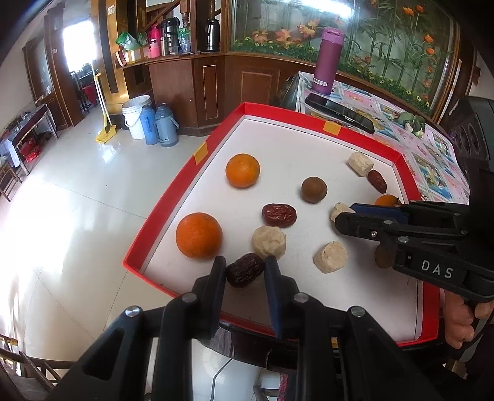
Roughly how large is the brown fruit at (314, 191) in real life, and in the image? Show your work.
Actual size ≈ 2.4 cm
Opposite edges: (314, 176), (314, 203)
Size in pixels = 203 - 176 = 27 px
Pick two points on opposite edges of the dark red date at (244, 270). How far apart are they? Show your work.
Actual size ≈ 1.8 cm
Opposite edges: (237, 259), (252, 282)
Size in pixels = √((252 - 237)² + (282 - 259)²) = 27 px
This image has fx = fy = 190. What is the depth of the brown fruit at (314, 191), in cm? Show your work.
Depth = focal length × actual size / size in pixels = 190 × 2.4 / 27 = 16.9 cm
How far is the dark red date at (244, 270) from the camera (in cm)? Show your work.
Depth = focal length × actual size / size in pixels = 190 × 1.8 / 27 = 12.7 cm
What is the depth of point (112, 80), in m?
1.21
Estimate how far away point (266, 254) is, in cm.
12.9
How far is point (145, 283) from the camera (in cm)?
83.6
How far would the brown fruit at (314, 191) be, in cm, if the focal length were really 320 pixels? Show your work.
Depth = focal length × actual size / size in pixels = 320 × 2.4 / 27 = 28.4 cm
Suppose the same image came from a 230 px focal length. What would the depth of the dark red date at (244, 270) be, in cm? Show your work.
Depth = focal length × actual size / size in pixels = 230 × 1.8 / 27 = 15.3 cm
